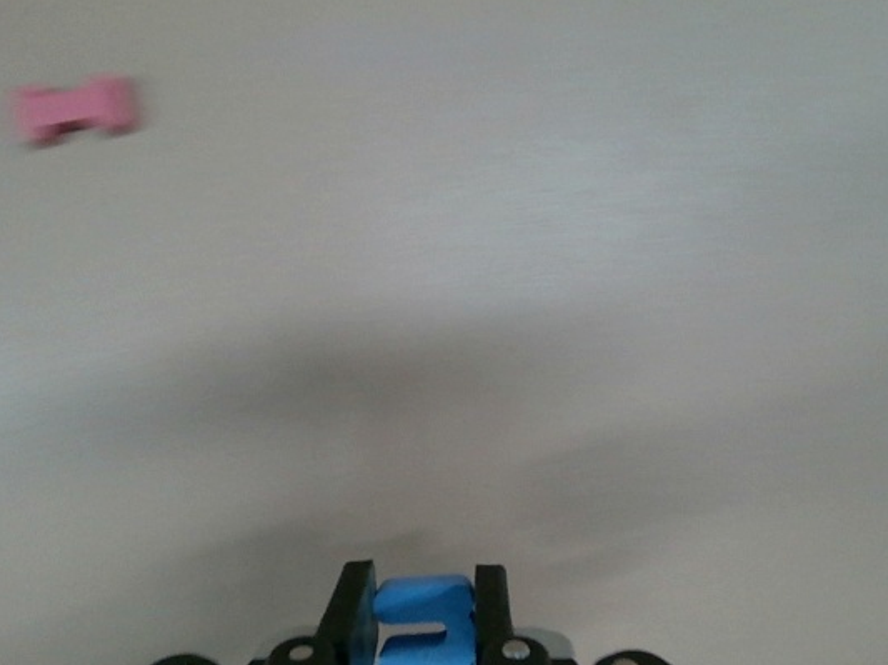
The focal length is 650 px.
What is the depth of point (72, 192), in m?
0.201
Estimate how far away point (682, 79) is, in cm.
20.1
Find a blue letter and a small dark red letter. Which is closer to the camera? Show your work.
Blue letter: at (427, 660), depth ≈ 14.1 cm
Small dark red letter: at (77, 109), depth ≈ 19.7 cm
Compare the depths: 14.1 < 19.7
Answer: blue letter
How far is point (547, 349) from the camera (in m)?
0.209
